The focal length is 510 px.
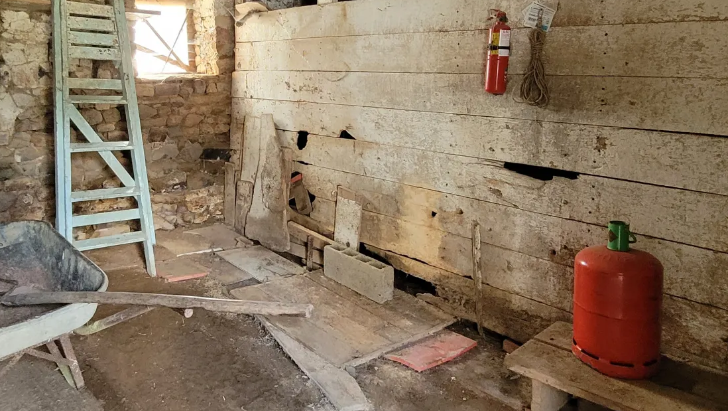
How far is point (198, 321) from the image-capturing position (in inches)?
132

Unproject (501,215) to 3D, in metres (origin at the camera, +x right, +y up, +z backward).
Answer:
(0.79, -0.03, -3.16)

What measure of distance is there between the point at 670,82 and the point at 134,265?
12.8 ft

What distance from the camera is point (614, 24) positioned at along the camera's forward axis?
2.55m

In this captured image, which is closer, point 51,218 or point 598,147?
point 598,147

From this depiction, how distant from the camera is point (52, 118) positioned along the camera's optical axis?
388cm

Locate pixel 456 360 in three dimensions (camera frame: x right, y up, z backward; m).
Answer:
(0.50, -0.87, -3.14)

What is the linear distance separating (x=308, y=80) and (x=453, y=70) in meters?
1.41

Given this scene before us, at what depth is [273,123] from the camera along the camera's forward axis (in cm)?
455

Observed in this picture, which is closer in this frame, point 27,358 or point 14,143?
point 27,358

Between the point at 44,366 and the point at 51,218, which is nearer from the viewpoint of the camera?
the point at 44,366

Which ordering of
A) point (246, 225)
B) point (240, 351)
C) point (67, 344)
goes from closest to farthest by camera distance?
point (67, 344), point (240, 351), point (246, 225)

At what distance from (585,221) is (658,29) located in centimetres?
100

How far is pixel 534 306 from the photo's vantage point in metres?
3.12

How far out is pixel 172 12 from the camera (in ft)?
16.0

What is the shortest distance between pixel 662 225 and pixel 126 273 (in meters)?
3.62

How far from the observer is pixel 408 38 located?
3.40 meters

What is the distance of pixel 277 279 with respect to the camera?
3.96 meters

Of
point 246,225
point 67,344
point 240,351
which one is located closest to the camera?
point 67,344

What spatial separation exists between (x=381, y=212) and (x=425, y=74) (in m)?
1.08

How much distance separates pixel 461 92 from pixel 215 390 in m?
2.22

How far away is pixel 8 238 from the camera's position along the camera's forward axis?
9.61 ft

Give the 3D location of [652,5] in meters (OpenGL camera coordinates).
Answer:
(1.32, 0.95, -2.43)
